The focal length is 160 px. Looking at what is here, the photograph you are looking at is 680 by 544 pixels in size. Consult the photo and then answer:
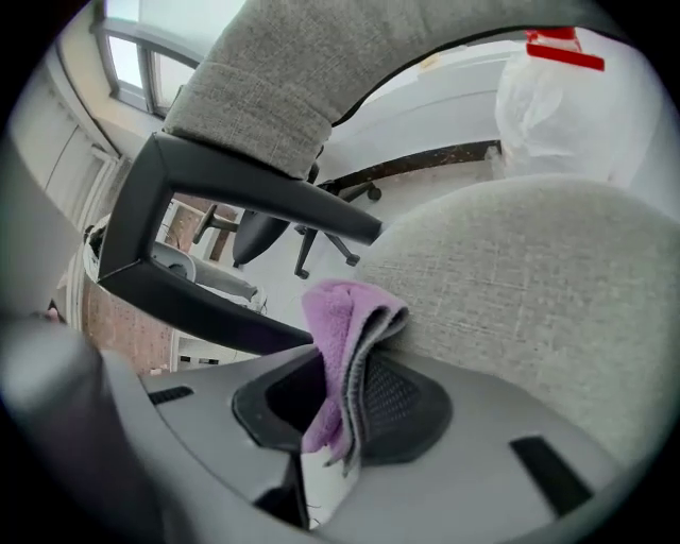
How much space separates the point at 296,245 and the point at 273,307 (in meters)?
0.527

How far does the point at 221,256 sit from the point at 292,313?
2.234 metres

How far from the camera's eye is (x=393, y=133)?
0.550 m

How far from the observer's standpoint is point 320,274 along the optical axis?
3.087ft

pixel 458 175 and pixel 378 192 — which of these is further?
pixel 378 192

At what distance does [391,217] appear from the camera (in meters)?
0.718

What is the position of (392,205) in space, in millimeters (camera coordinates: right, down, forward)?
(240, -305, 730)

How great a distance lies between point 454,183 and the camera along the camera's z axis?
0.545m

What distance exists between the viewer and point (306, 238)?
2.792 feet

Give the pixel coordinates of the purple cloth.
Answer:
(345, 351)

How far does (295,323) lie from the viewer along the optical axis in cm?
97.2

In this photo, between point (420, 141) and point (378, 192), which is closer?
point (420, 141)

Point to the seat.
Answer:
(532, 286)

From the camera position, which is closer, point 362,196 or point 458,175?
point 458,175

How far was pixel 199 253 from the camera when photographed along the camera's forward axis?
188.0 centimetres

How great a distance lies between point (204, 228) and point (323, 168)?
0.758 meters

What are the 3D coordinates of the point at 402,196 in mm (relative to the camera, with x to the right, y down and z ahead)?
(283, -347, 705)

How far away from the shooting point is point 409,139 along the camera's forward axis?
0.548 m

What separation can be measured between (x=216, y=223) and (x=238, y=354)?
143.0cm

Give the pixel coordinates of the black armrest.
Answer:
(226, 225)
